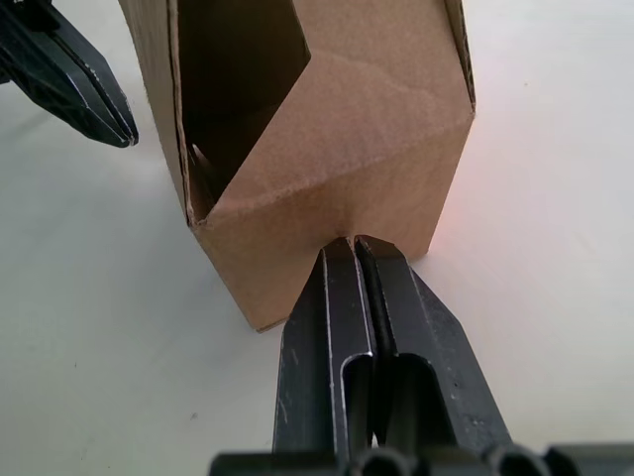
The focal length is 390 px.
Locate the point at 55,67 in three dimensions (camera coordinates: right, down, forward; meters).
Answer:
(-0.097, -0.063, 0.143)

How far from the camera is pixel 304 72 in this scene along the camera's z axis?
8.2cm

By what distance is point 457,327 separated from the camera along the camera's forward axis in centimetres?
6.5

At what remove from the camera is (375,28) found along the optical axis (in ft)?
0.287

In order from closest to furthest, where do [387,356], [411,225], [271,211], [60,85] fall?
[387,356], [271,211], [411,225], [60,85]

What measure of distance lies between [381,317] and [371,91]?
0.165ft

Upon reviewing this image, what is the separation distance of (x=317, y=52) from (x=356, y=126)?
0.018 m

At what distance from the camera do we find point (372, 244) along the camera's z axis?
94 millimetres

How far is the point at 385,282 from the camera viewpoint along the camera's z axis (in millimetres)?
74

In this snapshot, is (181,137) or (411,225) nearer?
(181,137)

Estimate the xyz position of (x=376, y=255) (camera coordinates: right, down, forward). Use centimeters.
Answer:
(1.4, 0.4, 8.7)

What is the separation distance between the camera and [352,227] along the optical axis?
0.322 ft

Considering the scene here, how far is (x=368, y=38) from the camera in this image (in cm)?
8.7

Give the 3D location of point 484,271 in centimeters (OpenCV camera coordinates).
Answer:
(5.6, 1.1, 12.7)

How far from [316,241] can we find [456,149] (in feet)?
0.136

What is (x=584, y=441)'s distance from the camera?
101 millimetres

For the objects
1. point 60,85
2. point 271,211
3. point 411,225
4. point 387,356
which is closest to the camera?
point 387,356

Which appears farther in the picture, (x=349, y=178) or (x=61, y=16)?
(x=61, y=16)

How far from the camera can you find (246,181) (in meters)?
0.078

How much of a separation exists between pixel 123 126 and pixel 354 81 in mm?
108

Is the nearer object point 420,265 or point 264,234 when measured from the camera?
point 264,234

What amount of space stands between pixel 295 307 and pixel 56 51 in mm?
145

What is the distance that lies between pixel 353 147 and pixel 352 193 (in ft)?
0.035
